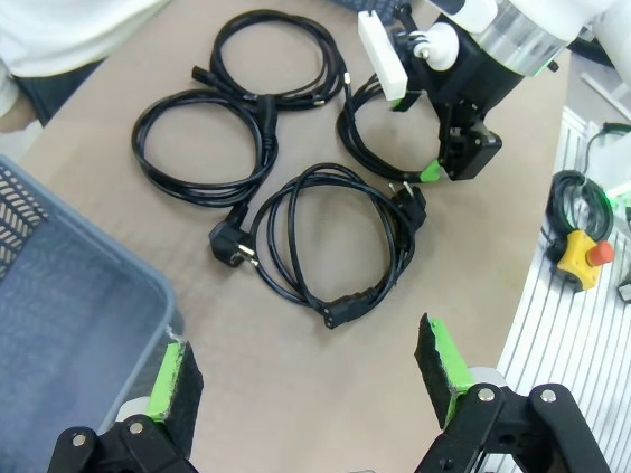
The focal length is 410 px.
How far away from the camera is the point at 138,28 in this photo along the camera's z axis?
0.470m

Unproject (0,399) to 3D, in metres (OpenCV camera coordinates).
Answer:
(-0.329, 0.169, 0.306)

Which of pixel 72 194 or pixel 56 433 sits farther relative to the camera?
pixel 72 194

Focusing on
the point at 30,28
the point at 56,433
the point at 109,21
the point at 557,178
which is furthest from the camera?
the point at 557,178

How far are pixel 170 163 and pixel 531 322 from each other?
0.587 metres

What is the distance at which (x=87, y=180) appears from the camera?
1.302ft

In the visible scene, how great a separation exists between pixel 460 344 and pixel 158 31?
1.783 ft

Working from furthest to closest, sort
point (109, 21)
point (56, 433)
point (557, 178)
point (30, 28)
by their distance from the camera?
point (557, 178) → point (109, 21) → point (30, 28) → point (56, 433)

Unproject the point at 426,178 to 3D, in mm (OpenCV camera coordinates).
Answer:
(127, -67, 451)

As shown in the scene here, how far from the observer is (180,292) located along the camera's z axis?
1.247 ft

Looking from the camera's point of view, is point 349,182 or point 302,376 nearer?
point 302,376

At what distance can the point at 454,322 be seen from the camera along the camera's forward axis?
1.367ft

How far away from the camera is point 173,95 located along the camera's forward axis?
17.00 inches

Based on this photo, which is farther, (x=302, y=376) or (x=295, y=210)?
(x=295, y=210)

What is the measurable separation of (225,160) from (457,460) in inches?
15.78

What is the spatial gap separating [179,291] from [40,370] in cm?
17.3

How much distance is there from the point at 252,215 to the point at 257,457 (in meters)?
0.243

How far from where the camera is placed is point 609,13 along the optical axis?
0.215m

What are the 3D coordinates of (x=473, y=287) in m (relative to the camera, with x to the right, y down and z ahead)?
(0.179, 0.058, 0.433)

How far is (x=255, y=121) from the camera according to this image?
1.414 feet

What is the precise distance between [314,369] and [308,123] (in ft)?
0.896

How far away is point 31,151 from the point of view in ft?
1.292

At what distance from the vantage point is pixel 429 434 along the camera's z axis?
0.375m
